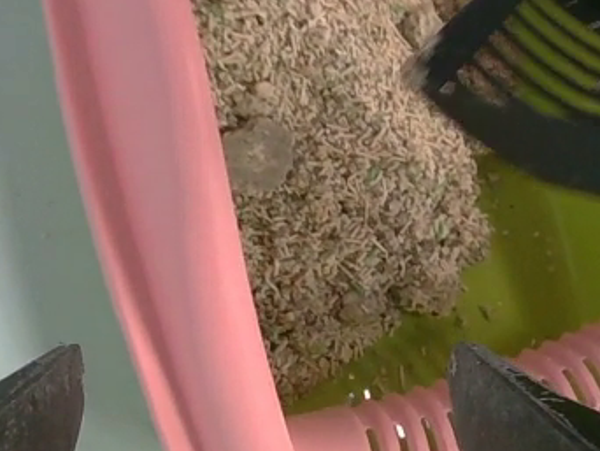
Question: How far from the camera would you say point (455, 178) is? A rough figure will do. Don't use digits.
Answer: Thirty-seven centimetres.

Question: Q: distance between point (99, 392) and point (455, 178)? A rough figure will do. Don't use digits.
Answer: Twenty-one centimetres.

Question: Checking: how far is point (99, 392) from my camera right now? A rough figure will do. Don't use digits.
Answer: Thirty-one centimetres.

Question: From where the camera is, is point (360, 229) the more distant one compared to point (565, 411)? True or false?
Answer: True.

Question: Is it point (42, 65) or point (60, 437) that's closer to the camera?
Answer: Point (60, 437).

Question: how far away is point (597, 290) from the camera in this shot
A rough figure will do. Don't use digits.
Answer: Thirty-eight centimetres.

